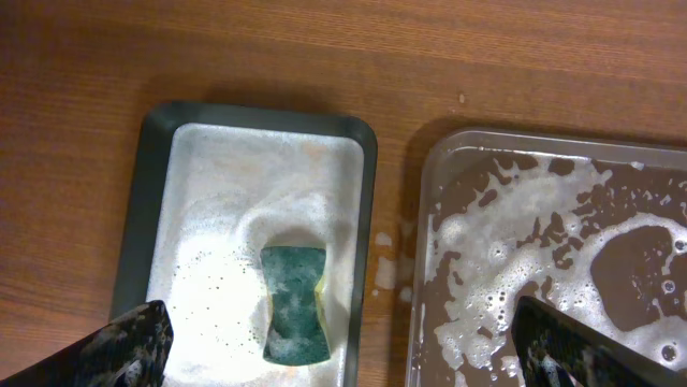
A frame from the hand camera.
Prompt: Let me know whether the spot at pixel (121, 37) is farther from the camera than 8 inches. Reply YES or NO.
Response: YES

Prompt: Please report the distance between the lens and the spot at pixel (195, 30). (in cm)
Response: 33.0

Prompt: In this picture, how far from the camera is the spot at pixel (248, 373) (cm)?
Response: 28.7

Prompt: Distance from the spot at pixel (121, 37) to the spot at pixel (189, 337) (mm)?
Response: 284

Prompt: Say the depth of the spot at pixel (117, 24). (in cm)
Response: 33.1

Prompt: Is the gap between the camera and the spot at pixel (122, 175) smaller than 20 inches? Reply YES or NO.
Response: YES

